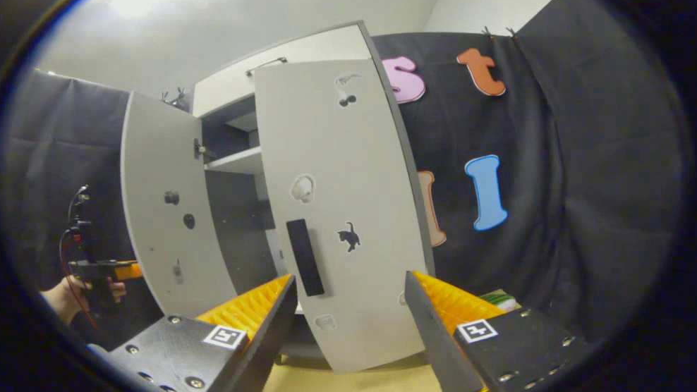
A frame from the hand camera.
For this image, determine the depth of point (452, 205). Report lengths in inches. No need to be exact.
31
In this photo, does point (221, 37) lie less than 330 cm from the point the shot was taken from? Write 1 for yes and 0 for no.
1
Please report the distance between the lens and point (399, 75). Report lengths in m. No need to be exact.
0.75
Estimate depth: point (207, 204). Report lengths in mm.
481
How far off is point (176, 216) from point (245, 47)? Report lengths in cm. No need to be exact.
225
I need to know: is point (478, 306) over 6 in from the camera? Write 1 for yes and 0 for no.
0
